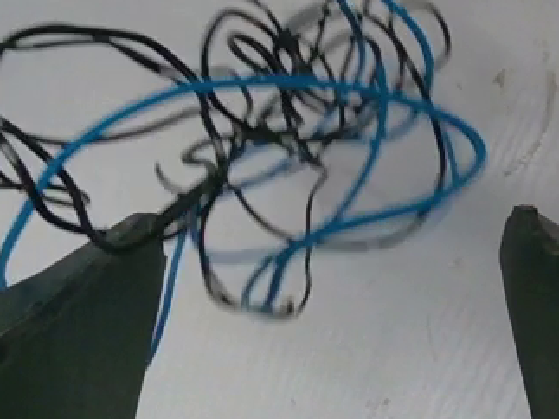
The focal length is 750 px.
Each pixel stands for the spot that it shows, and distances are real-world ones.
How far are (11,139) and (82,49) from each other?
0.158ft

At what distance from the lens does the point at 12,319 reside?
0.094 metres

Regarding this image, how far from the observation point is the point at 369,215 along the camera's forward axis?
0.251 m

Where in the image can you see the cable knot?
(279, 115)

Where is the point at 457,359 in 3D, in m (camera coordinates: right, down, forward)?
(0.058, 0.048, 0.242)

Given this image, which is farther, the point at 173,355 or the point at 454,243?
the point at 173,355

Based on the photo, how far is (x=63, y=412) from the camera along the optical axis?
0.324 ft

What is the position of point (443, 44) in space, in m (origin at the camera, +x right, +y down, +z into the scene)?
(0.054, -0.054, 0.237)

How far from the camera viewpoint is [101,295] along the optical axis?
11.1 cm

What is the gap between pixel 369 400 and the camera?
0.254 meters

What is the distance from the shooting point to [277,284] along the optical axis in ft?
0.870

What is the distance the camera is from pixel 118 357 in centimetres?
12.1

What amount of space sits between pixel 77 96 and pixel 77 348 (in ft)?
0.682

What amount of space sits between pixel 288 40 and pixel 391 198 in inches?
2.60

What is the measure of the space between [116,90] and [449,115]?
127 millimetres

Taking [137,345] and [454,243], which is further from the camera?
[454,243]

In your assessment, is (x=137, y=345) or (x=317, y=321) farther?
(x=317, y=321)

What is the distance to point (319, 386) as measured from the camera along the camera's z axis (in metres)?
0.261
